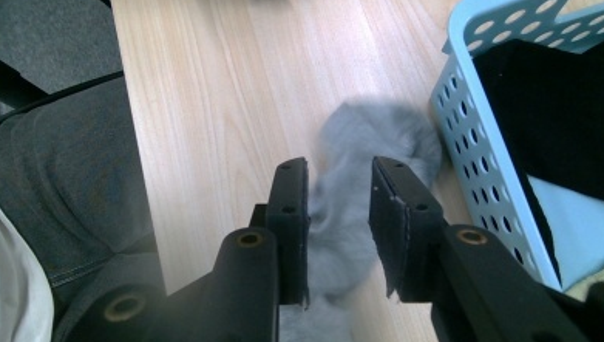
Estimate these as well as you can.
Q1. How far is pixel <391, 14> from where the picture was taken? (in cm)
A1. 24.0 cm.

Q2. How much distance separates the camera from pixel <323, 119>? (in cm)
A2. 23.3 cm.

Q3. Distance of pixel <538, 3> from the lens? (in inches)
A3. 5.9 in.

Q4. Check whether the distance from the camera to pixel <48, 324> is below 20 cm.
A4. No.

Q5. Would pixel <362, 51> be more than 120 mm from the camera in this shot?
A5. Yes.

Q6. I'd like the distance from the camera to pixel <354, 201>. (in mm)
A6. 219 mm.

